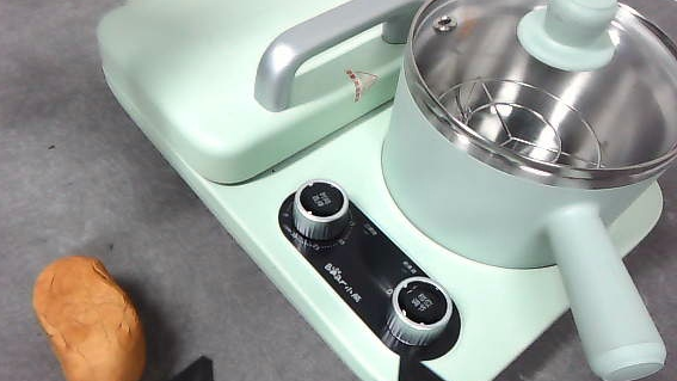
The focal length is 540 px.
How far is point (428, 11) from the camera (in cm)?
31.4
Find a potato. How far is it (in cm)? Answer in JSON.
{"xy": [86, 314], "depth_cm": 30.8}
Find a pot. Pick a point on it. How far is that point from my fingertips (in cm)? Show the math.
Where the fingertips would meet: pixel (308, 373), depth ≈ 12.3 cm
Pot: pixel (531, 127), depth ≈ 35.9 cm
Ahead = object depth - fingertip depth = 35.9 - 12.3 = 23.6 cm
Right of the fingertips ≈ 15.0 cm
Down from the fingertips ≈ -10.7 cm
Total distance = √(ahead² + right² + down²) = √(23.6² + 15.0² + (-10.7)²) = 29.9 cm
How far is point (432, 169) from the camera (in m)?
0.298
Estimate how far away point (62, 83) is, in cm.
47.5
